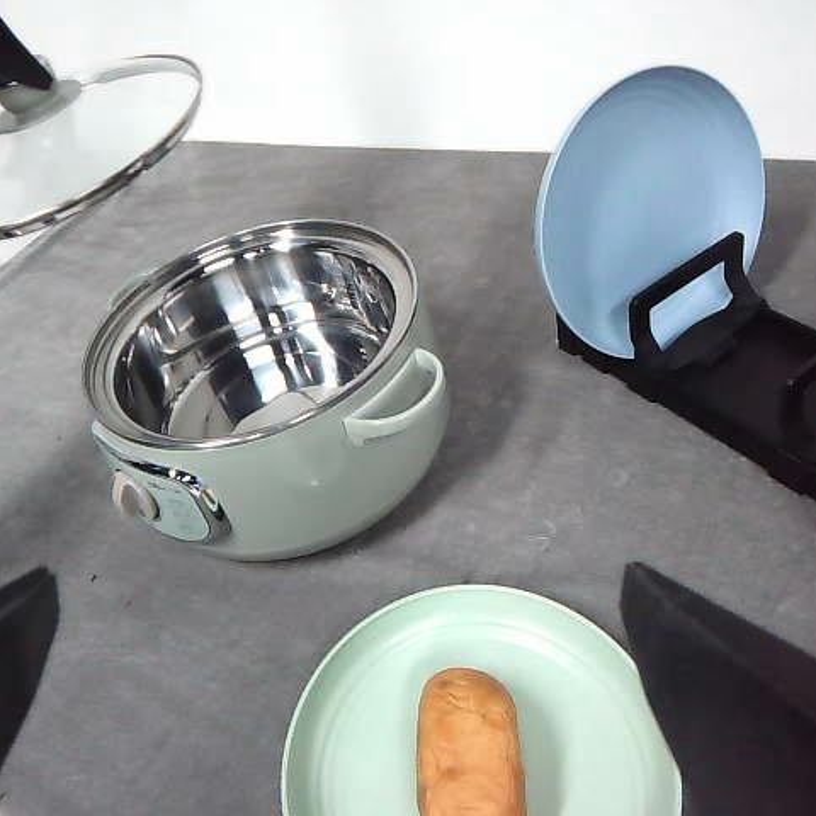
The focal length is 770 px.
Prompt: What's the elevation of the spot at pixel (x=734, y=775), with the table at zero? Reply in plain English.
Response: Relative to the table, the height of the spot at pixel (x=734, y=775) is 33.4 cm.

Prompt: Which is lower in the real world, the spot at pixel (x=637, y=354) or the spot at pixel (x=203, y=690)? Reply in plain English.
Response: Of the spot at pixel (x=637, y=354) and the spot at pixel (x=203, y=690), the spot at pixel (x=203, y=690) is lower.

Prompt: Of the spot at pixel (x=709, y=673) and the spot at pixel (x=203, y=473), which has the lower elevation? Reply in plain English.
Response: The one that's lower is the spot at pixel (x=203, y=473).

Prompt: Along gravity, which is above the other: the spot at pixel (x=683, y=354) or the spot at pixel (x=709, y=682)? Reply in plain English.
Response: The one that's higher is the spot at pixel (x=709, y=682).

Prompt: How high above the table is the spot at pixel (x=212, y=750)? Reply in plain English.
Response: Relative to the table, the height of the spot at pixel (x=212, y=750) is 0.0 cm.

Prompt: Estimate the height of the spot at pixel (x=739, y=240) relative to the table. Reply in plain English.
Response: The spot at pixel (x=739, y=240) is 7.2 cm above the table.

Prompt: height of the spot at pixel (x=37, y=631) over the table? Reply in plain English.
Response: The spot at pixel (x=37, y=631) is 35.2 cm above the table.

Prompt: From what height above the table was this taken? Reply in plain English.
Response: The lens's height over the table is 43.0 cm.

